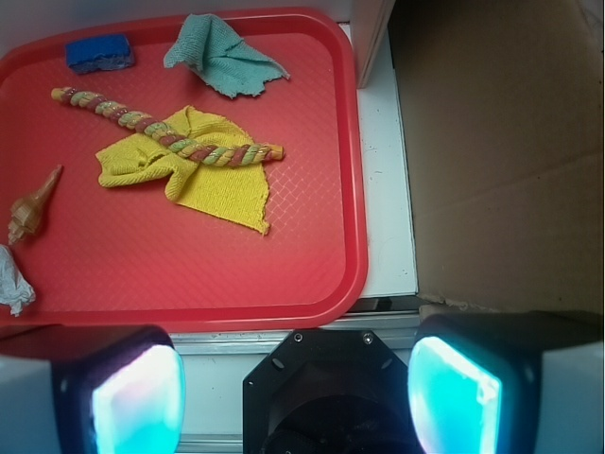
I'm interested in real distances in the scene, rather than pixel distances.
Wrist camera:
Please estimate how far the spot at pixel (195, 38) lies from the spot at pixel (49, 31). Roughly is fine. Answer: 0.19 m.
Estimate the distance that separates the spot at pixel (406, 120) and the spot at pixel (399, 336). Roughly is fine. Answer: 0.20 m.
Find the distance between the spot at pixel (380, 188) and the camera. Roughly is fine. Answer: 0.30 m.
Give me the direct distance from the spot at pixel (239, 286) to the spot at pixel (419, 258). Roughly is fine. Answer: 0.17 m.
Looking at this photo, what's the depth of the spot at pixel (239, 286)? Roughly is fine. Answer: 0.29 m.
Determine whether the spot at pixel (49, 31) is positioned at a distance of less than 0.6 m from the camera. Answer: Yes.
